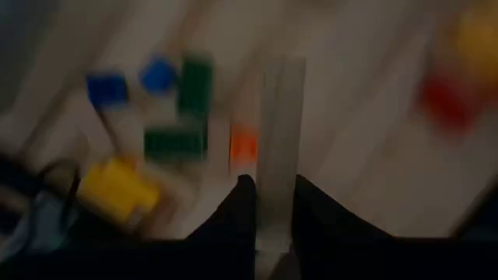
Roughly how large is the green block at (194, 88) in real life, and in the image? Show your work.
Actual size ≈ 6.1 cm
Opposite edges: (191, 115), (199, 57)
Apparent size = √((199 - 191)² + (115 - 57)²) = 59 px
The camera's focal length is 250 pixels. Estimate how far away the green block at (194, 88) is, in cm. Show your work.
Distance from the camera = focal length · actual size / apparent size = 250 · 6.1 / 59 = 25.8 cm
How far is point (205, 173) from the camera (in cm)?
29.5
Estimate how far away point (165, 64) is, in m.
0.254
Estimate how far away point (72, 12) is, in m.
0.269
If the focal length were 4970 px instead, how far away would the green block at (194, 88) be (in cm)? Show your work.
Distance from the camera = focal length · actual size / apparent size = 4970 · 6.1 / 59 = 513.8 cm
